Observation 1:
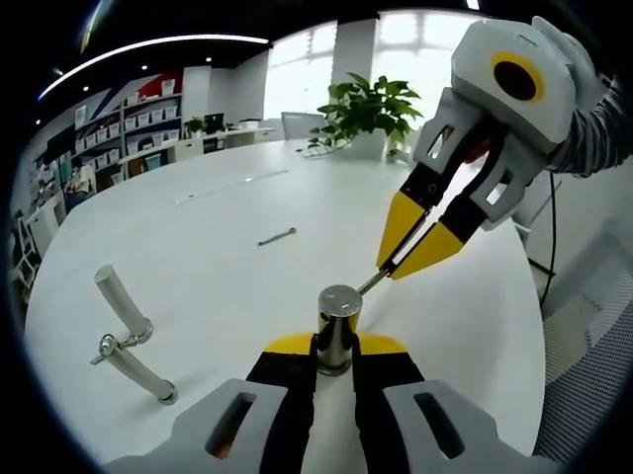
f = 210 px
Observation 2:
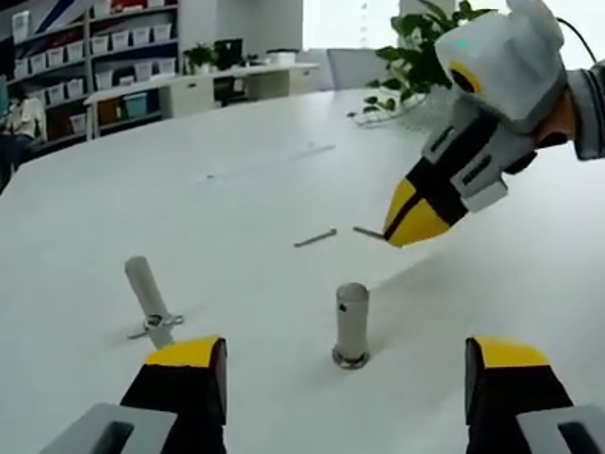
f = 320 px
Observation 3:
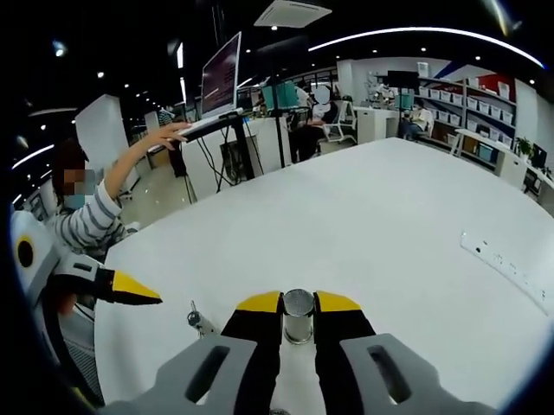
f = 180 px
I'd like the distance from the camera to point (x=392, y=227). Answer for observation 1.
135mm

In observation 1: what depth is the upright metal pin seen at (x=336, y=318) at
84mm

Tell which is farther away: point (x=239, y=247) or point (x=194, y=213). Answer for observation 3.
point (x=194, y=213)

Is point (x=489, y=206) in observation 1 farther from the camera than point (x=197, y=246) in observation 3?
no

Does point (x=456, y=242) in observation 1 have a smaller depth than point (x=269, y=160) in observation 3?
yes

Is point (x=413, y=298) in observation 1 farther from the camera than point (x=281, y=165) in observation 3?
no

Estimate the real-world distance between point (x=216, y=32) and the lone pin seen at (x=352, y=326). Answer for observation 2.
5696mm

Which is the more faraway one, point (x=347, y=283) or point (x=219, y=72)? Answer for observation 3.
point (x=219, y=72)

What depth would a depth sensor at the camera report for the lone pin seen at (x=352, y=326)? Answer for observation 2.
192mm

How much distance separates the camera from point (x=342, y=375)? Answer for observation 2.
206mm

